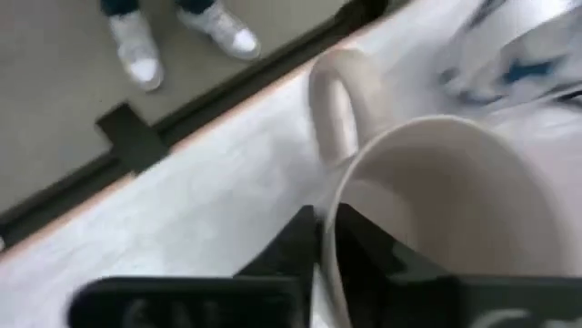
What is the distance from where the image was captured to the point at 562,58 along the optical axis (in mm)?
144

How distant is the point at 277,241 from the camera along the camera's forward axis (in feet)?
0.244

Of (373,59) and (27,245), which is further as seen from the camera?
(373,59)

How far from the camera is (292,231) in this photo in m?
0.081

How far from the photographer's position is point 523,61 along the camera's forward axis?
0.516 ft

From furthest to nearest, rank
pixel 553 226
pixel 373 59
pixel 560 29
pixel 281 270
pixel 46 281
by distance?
1. pixel 373 59
2. pixel 46 281
3. pixel 560 29
4. pixel 553 226
5. pixel 281 270

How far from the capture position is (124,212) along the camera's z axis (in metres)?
0.171

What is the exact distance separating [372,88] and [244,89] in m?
0.108

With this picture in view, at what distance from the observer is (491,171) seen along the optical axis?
121mm

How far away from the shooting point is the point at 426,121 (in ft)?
0.359

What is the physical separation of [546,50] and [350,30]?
0.396ft

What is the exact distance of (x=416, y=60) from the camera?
0.730ft

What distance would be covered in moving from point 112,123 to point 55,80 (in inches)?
27.42

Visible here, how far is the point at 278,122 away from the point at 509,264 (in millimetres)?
142

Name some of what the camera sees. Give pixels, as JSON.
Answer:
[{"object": "handle", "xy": [329, 100]}]

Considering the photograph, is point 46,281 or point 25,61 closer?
point 46,281

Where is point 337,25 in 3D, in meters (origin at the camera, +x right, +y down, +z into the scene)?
(0.034, -0.106, 0.221)

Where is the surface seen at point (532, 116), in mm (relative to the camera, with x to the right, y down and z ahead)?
(190, -40, 230)
